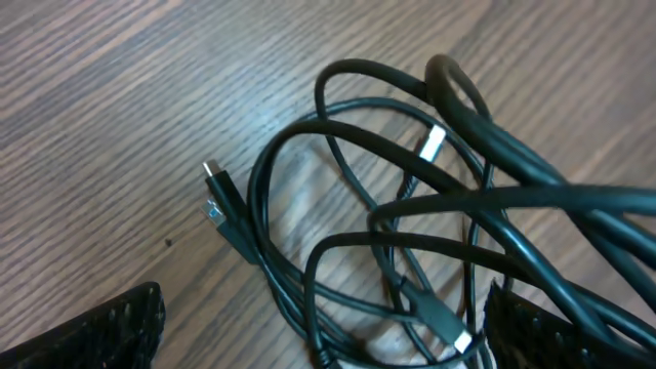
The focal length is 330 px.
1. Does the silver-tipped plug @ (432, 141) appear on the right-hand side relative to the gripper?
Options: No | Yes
Yes
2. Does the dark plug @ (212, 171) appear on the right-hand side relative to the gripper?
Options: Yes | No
No
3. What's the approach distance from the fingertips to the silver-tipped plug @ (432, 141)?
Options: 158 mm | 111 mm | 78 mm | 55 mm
111 mm
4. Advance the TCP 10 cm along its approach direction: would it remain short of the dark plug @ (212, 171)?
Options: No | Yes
No
